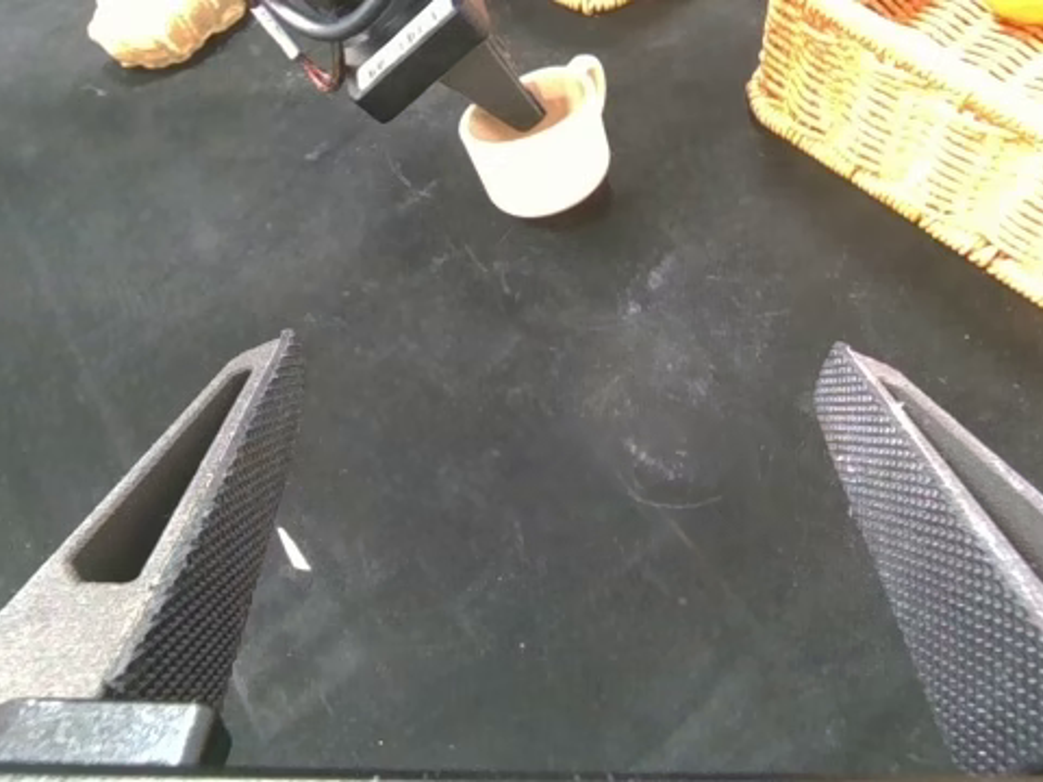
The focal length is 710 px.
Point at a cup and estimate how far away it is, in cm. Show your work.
Location: (544, 164)
Edge pixels: (478, 174), (603, 114)
Size in the image = √((603 - 478)² + (174 - 114)²) = 139 px
True size ≈ 5.5 cm
Depth = focal length · true size / size in the image = 710 · 5.5 / 139 = 28.1 cm
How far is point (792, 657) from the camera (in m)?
0.223
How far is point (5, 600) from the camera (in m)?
0.289
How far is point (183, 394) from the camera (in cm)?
31.2
